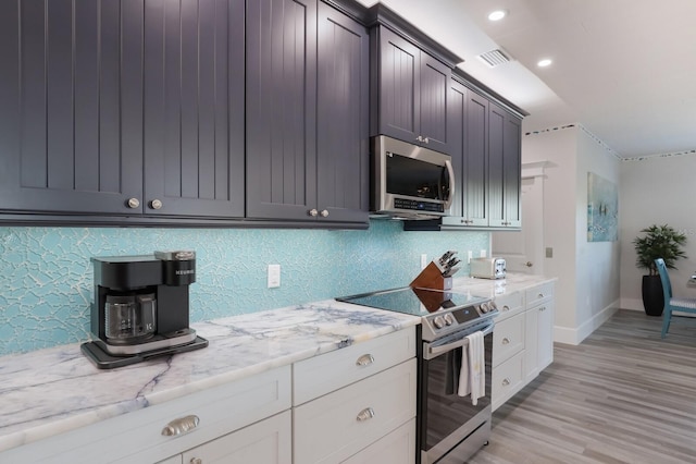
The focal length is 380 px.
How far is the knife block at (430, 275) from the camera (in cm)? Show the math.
Opposite edges: (409, 284), (452, 283)
True span: about 30.5 cm
Span in pixels = sqrt((452 - 409)^2 + (284 - 283)^2) = 43 px
Depth = focal length * true span / span in pixels = 380 * 30.5 / 43 = 269.5 cm
